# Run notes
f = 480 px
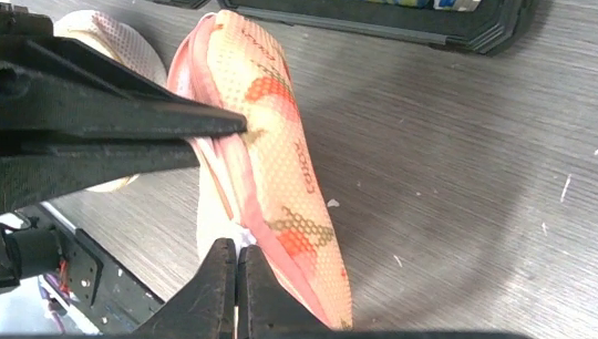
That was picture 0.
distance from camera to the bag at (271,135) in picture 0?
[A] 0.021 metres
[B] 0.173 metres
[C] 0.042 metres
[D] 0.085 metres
[B] 0.173 metres
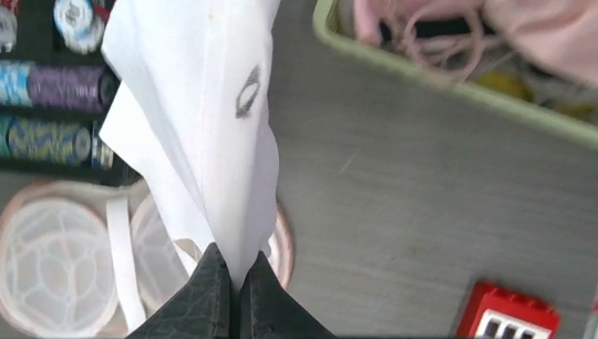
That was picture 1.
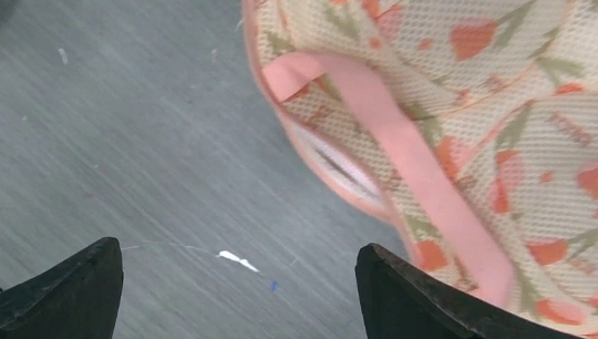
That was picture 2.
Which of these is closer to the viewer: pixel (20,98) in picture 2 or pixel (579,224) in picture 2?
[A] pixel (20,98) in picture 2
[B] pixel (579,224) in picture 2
[B] pixel (579,224) in picture 2
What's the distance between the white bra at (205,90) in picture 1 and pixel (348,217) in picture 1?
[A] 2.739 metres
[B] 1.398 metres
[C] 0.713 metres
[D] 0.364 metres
[D] 0.364 metres
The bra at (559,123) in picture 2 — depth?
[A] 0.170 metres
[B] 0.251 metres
[B] 0.251 metres
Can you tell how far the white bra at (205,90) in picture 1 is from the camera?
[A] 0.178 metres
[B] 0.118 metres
[B] 0.118 metres
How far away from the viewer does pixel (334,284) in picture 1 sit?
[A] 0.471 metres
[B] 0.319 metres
[A] 0.471 metres
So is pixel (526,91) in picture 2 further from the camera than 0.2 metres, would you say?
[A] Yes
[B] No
[A] Yes
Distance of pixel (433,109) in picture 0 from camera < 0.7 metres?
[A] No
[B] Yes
[B] Yes
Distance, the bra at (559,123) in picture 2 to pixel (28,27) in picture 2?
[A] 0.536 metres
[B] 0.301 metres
[B] 0.301 metres
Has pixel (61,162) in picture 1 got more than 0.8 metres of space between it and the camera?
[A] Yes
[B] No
[B] No
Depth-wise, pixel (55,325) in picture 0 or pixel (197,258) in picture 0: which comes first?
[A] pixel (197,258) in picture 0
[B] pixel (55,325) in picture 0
[A] pixel (197,258) in picture 0
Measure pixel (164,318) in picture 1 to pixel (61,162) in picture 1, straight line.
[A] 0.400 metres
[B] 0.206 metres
[A] 0.400 metres
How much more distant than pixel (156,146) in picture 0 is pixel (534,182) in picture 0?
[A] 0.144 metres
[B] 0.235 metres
[A] 0.144 metres
